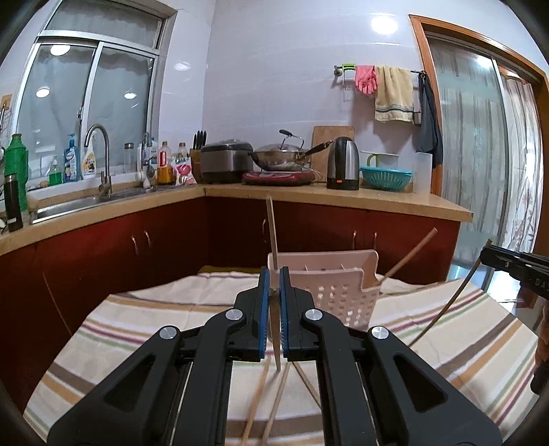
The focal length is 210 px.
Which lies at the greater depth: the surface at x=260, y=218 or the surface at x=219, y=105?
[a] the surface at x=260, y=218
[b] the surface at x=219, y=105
b
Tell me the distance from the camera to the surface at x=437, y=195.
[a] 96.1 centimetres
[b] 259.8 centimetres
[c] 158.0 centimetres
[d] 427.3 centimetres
a
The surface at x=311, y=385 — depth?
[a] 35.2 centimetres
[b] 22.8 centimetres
b
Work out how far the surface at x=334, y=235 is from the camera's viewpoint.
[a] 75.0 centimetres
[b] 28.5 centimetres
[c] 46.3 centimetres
a
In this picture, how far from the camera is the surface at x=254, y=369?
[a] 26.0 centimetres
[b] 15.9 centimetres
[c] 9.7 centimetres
a
